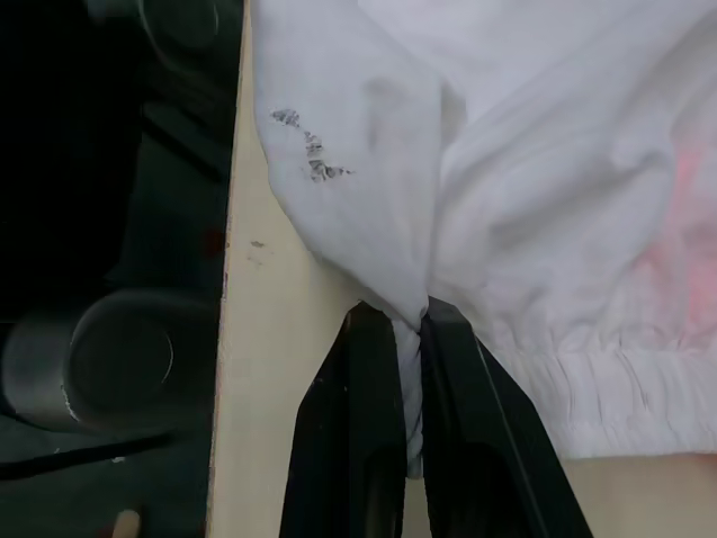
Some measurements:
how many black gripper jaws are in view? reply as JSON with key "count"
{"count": 2}
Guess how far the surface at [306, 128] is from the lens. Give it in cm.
8.6
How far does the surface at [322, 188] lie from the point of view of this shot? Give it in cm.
8.1
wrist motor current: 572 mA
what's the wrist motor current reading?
572 mA
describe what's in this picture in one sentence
A black gripper pinches a twisted bit of white fabric with dark smudges and a pink patch, on a pale tabletop with dark equipment off to the left.
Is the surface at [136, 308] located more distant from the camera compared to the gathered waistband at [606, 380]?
Yes.
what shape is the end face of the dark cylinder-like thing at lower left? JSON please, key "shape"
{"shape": "round"}
